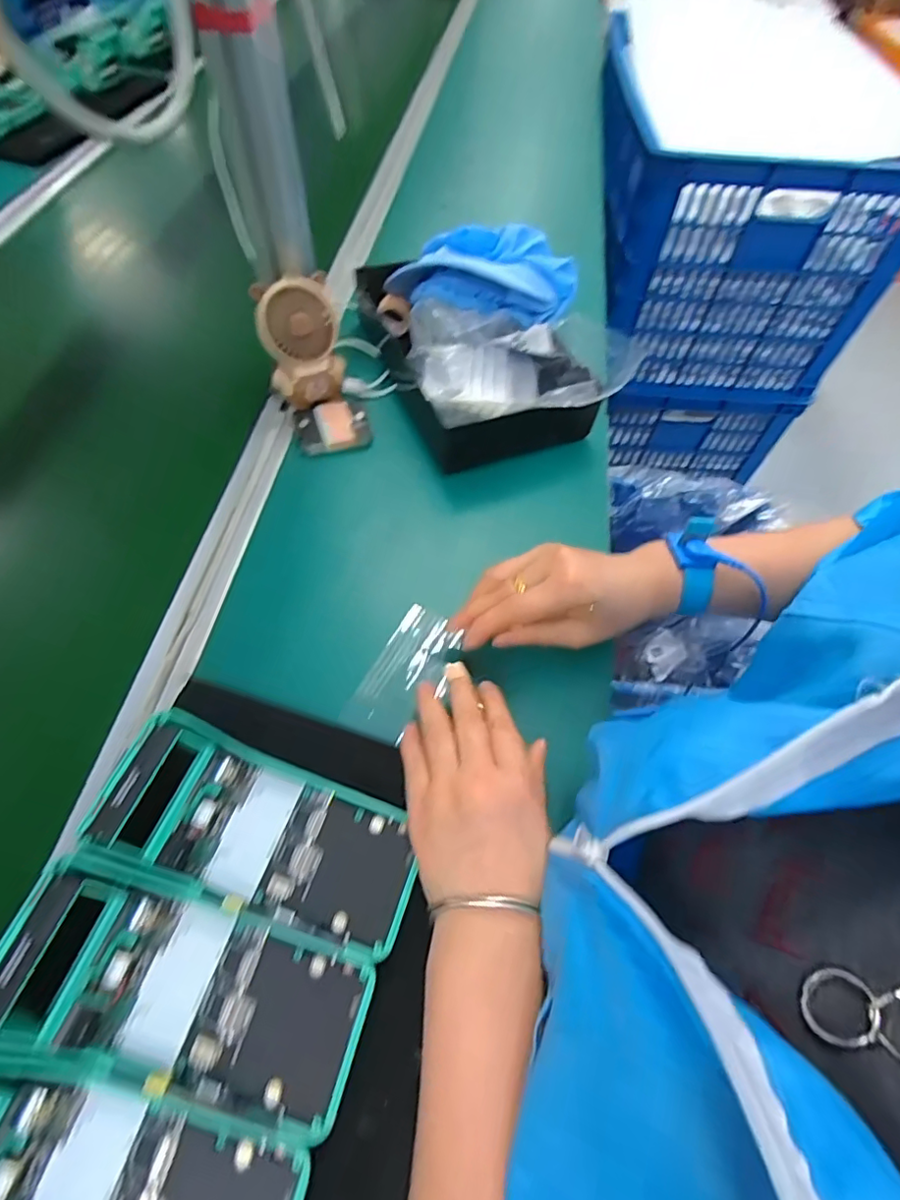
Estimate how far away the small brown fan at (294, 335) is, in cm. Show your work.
Edge pixels: (284, 277), (321, 403)
Actual size ≈ 12.1 cm
Size in the image = sqrt((321 - 284)^2 + (403 - 277)^2) = 131 px
Focal length ≈ 550 px
Distance = focal length * actual size / size in the image = 550 * 12.1 / 131 = 50.8 cm
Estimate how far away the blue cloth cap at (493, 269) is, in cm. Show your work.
Edge pixels: (393, 272), (570, 306)
Actual size ≈ 17.7 cm
Size in the image = sqrt((570 - 393)^2 + (306 - 272)^2) = 180 px
Distance = focal length * actual size / size in the image = 550 * 17.7 / 180 = 54.1 cm
